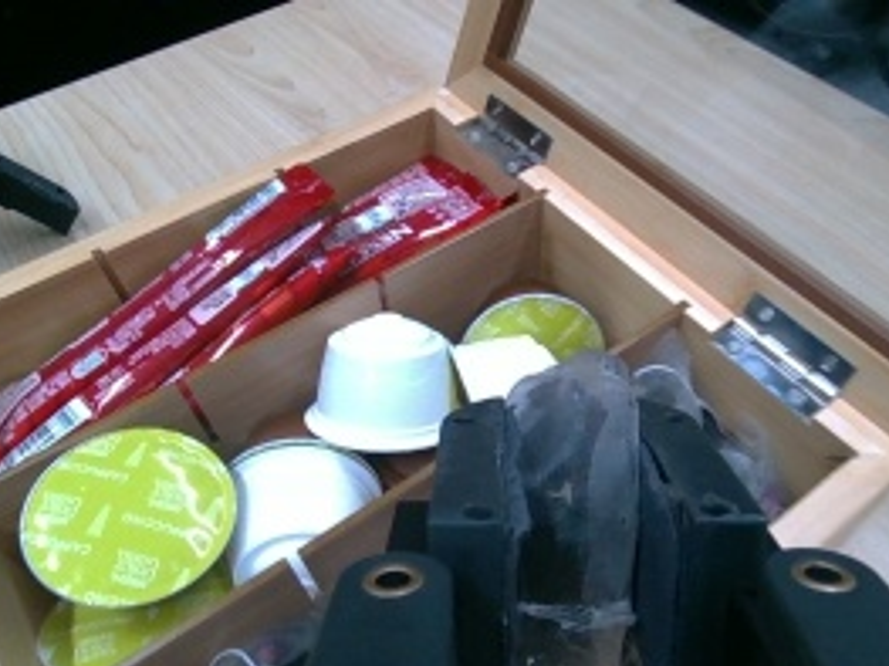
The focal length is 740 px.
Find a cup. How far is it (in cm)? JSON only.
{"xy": [383, 403], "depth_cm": 22.1}
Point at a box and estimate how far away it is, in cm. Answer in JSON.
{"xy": [613, 231], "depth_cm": 25.0}
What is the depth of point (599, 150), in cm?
25.7
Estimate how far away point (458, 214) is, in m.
0.28
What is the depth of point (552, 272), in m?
0.28
